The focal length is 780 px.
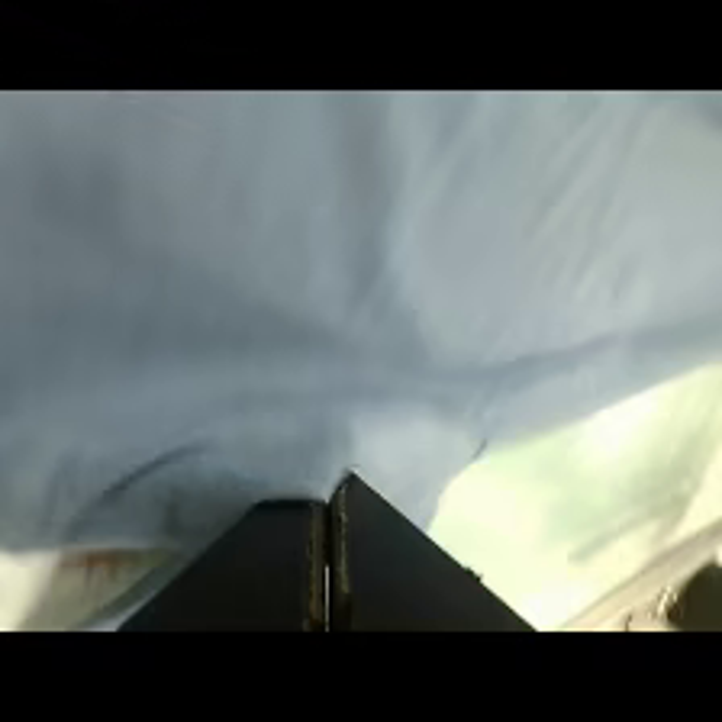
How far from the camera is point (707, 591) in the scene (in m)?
0.632

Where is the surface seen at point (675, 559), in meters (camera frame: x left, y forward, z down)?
(-0.258, 0.590, 0.142)

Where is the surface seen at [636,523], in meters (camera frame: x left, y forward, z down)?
(-0.192, 0.496, 0.096)

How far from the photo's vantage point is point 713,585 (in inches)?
24.90

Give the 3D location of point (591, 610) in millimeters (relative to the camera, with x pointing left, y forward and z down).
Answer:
(-168, 509, 156)

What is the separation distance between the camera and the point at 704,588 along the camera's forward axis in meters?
0.635

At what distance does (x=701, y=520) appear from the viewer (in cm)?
59.3

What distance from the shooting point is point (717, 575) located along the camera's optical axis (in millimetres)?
639

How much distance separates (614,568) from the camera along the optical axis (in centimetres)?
50.5

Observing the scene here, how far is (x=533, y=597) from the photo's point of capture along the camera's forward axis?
43.2cm

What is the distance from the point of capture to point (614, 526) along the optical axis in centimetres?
47.2

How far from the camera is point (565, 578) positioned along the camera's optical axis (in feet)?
1.496
